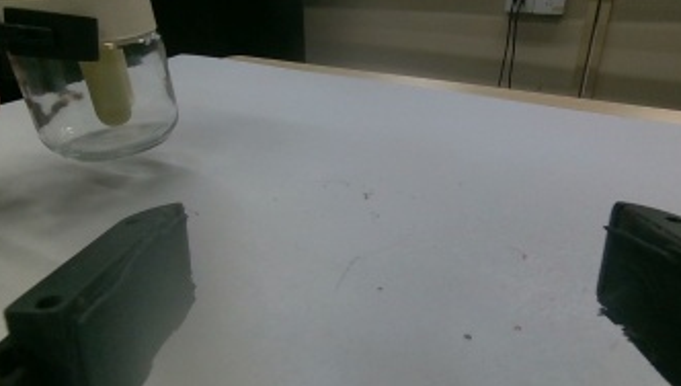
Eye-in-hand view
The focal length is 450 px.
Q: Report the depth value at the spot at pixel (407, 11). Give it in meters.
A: 1.54 meters.
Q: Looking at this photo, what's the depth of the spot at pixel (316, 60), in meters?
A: 1.79 meters.
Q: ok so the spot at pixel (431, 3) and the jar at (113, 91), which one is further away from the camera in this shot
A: The spot at pixel (431, 3).
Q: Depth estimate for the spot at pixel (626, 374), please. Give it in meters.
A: 0.16 meters.
